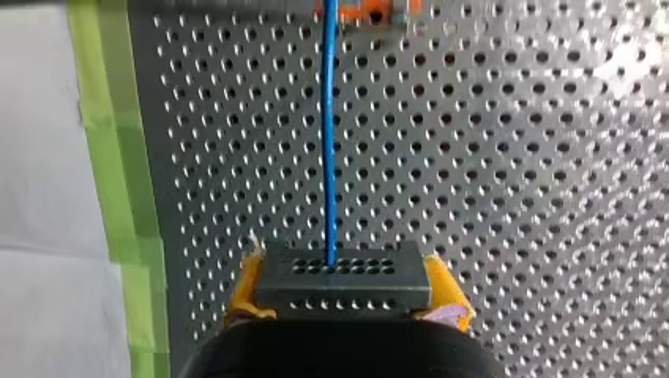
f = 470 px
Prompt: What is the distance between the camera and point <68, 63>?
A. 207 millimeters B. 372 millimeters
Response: B

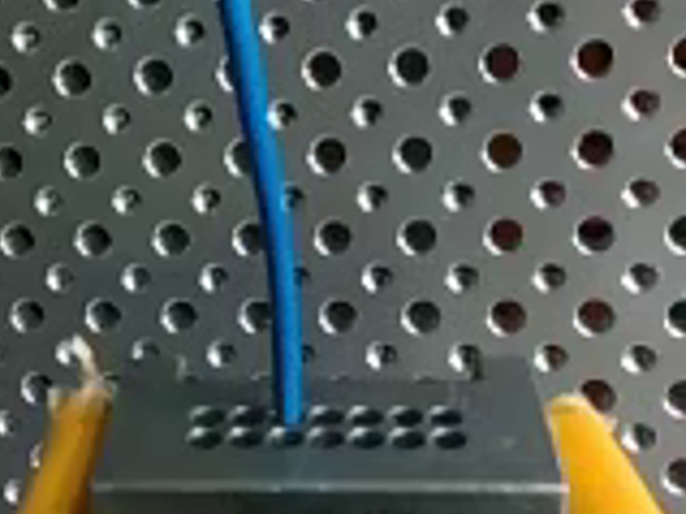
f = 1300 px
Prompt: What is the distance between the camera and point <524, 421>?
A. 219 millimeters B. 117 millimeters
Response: B

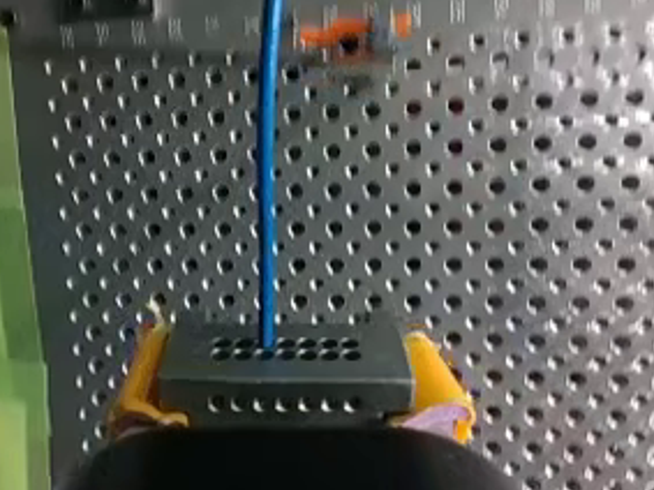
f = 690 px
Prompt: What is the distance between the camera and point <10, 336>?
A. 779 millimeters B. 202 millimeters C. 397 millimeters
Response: C

